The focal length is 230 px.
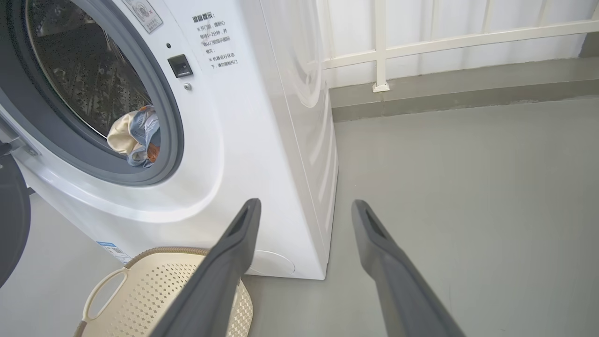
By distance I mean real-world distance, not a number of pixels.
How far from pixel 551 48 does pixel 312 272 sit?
1.21 metres

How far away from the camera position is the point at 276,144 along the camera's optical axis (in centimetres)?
25.9

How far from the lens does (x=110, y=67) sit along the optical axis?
1.734 feet

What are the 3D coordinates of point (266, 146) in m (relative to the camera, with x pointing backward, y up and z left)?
(-0.264, 0.024, 0.038)

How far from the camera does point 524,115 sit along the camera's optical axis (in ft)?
2.40

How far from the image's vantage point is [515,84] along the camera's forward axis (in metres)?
0.77

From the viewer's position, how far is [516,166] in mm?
578

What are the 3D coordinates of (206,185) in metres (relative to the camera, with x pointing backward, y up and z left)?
(-0.345, -0.027, 0.141)

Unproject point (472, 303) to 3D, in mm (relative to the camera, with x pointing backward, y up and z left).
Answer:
(-368, -227, -288)

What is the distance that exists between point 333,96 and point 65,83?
810mm

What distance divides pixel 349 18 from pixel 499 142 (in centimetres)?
63.7

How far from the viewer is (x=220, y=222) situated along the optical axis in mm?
380

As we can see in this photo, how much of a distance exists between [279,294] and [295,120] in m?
0.35

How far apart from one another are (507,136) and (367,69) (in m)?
0.53

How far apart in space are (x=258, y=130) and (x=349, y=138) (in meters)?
0.66

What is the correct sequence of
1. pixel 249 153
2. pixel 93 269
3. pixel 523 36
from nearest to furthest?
1. pixel 249 153
2. pixel 93 269
3. pixel 523 36

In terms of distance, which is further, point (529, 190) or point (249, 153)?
point (529, 190)

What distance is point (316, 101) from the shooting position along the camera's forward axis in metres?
0.43

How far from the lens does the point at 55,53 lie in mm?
382

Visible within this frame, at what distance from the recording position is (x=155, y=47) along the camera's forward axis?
23.3 centimetres

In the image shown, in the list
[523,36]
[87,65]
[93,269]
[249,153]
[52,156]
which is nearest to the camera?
[249,153]

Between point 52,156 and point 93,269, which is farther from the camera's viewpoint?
point 93,269

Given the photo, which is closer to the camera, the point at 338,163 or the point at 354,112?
the point at 338,163
